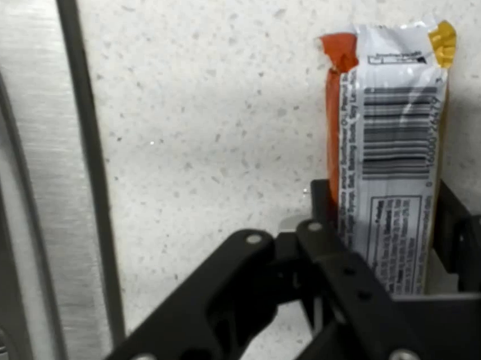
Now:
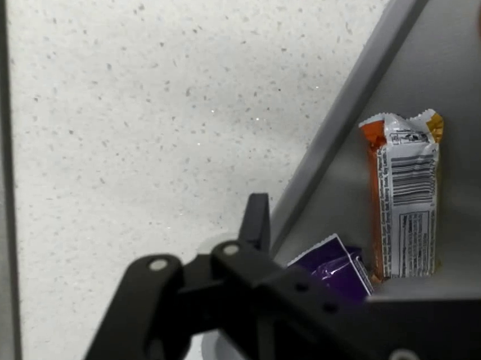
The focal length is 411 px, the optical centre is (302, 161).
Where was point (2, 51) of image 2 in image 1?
[116, 324]
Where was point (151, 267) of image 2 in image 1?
on the gripper
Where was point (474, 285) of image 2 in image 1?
out of view
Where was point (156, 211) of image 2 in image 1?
out of view
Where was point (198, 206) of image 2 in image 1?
out of view
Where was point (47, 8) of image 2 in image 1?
[165, 265]
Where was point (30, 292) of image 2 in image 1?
out of view
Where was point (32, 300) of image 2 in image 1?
out of view
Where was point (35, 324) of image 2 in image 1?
out of view
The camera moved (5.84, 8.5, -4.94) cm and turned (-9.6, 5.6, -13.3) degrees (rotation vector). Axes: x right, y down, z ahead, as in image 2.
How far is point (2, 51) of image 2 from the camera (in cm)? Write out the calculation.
In image 1: (116, 324)
Lens distortion: small
With the camera's turn undone = (116, 324) rotated by (9.6, -5.6, 13.3) degrees = (49, 204)
Parallax in y = 204 − 51 = 153 px
Pixels from centre = 204 − 161 = 43 px
Depth = (focal length × move down − pixels from centre × move ahead) ÷ parallax = (411 × 8.5 − 43 × (-4.94)) ÷ 153 = (3493.5 − (-212.42)) ÷ 153 = 3705.92 ÷ 153 = 24.2 cm
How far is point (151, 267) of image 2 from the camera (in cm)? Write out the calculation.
In image 1: it moves with the camera, so can't triangulate
Depth ≈ 10.7 cm
